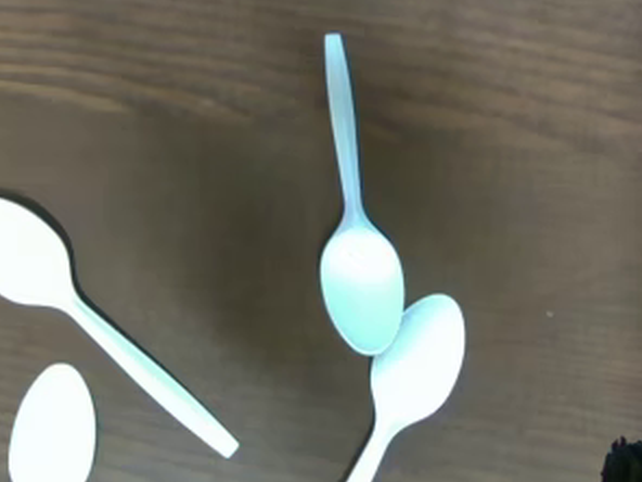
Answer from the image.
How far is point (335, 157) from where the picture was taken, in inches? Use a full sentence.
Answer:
Measured from the camera, point (335, 157) is 13.7 inches away.
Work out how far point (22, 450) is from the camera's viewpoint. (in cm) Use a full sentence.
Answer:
Point (22, 450) has a depth from the camera of 29.9 centimeters.
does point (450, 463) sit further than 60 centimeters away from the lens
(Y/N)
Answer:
N
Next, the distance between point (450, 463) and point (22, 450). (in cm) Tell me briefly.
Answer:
Straight-line distance, point (450, 463) to point (22, 450): 18.6 centimeters.
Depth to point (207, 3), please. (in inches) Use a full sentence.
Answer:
From where the picture was taken, point (207, 3) is about 14.6 inches away.
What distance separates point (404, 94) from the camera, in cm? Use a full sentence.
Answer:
Point (404, 94) appears at a camera distance of 36.1 centimeters.
